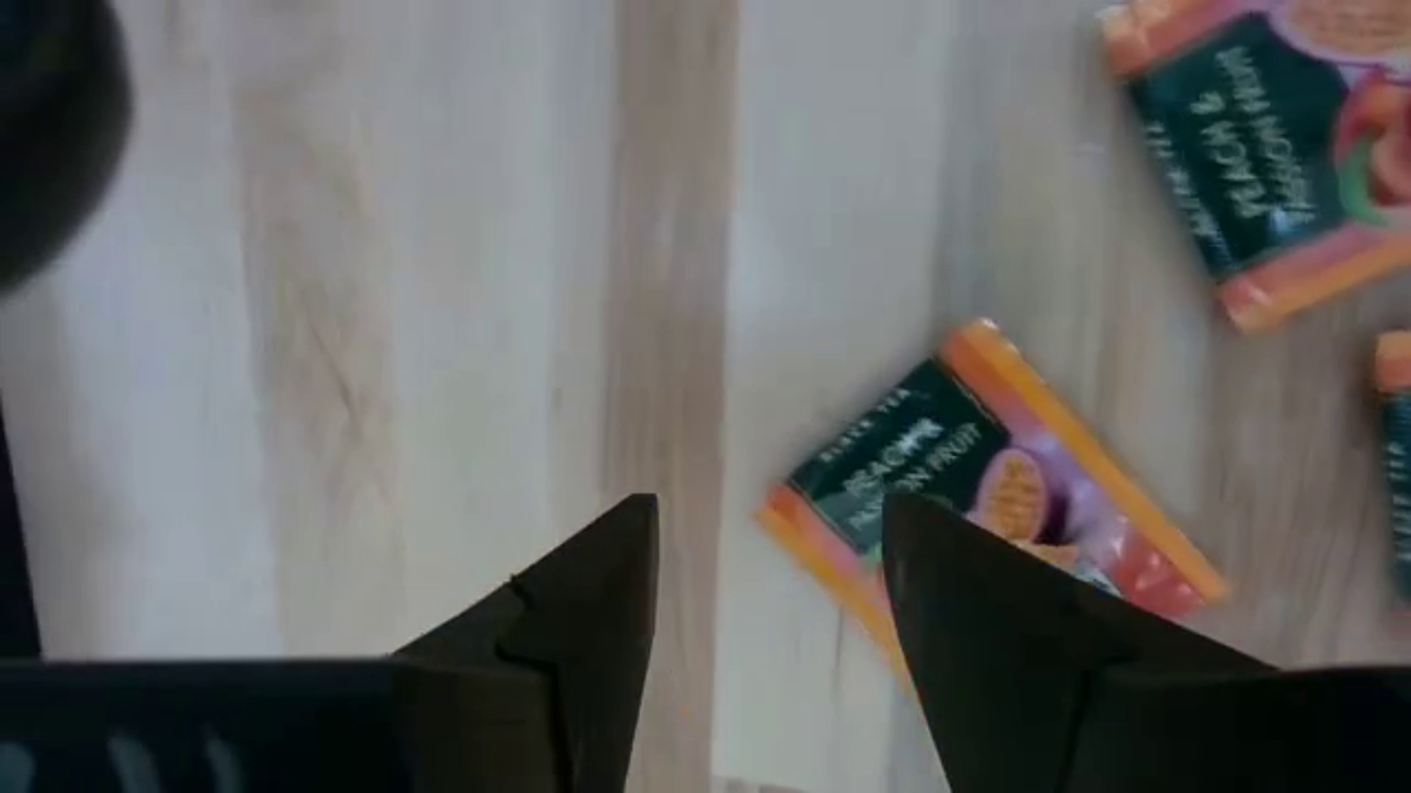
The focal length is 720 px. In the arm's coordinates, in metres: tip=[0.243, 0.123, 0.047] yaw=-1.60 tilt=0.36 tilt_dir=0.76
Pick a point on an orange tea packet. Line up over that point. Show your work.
Orange tea packet: at (966, 439)
Where the gripper would land: (815, 465)
Gap right in the picture ≈ 0.032 m
Gap up in the picture ≈ 0.007 m
Picture right, in the arm's axes = (cos(yaw), sin(yaw)) = (cos(-1.60), sin(-1.60)) = (-0.029, -1.000)
Picture up, in the arm's axes = (-sin(yaw), cos(yaw)) = (1.000, -0.029)
Move = gap right * picture right + gap up * picture up = 0.032 * (-0.029, -1.000) + 0.007 * (1.000, -0.029) = (0.006, -0.032) m
Target = tip + move = (0.243, 0.123) + (0.006, -0.032) = (0.249, 0.091) m
Distance to move = sqrt(0.006^2 + (-0.032)^2) = 0.033 m
Already lined up (within 0.02 m)? 0.033 >= 0.02, so no
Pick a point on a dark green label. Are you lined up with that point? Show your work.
Dark green label: at (1237, 100)
Where the gripper would land: (815, 465)
Gap right in the picture ≈ 0.076 m
Gap up in the picture ≈ 0.072 m
Picture right, in the arm's axes = (cos(yaw), sin(yaw)) = (cos(-1.60), sin(-1.60)) = (-0.029, -1.000)
Picture up, in the arm's axes = (-sin(yaw), cos(yaw)) = (1.000, -0.029)
Move = gap right * picture right + gap up * picture up = 0.076 * (-0.029, -1.000) + 0.072 * (1.000, -0.029) = (0.070, -0.078) m
Target = tip + move = (0.243, 0.123) + (0.070, -0.078) = (0.313, 0.045) m
Distance to move = sqrt(0.070^2 + (-0.078)^2) = 0.105 m
Lined up (within 0.02 m)? 0.105 >= 0.02, so no
